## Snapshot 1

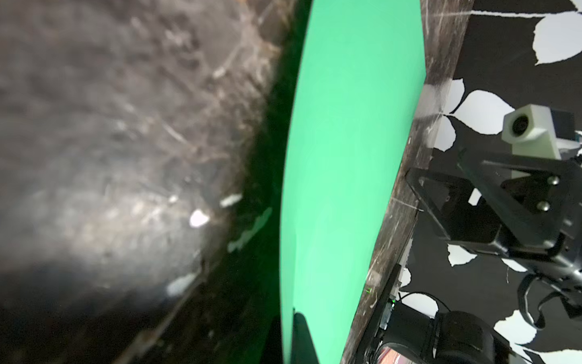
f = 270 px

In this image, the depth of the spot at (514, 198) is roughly 20.9 centimeters.
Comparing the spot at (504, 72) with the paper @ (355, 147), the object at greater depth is the spot at (504, 72).
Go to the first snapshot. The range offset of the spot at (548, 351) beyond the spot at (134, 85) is 55.1 centimeters.
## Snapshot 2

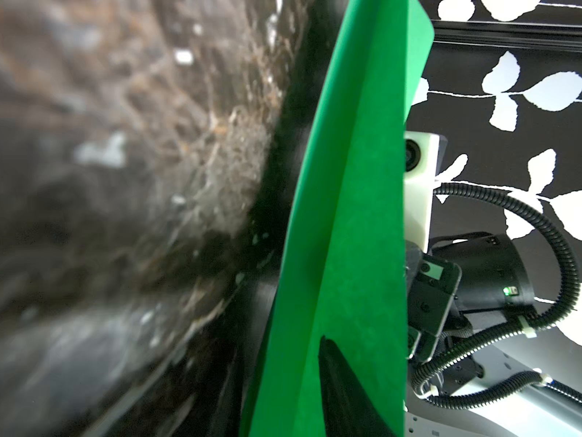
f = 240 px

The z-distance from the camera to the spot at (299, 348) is 9.2 centimeters.
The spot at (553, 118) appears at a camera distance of 57.3 centimeters.
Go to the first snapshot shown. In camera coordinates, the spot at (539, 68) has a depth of 48.2 centimeters.
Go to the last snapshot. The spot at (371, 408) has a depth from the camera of 6.5 centimeters.
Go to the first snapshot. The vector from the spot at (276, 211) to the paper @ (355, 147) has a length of 6.7 centimeters.
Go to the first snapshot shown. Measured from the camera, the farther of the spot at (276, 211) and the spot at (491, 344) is the spot at (491, 344).
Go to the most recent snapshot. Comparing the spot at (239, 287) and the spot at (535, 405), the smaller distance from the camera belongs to the spot at (239, 287).
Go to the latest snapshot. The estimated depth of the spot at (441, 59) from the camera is 63.2 centimeters.
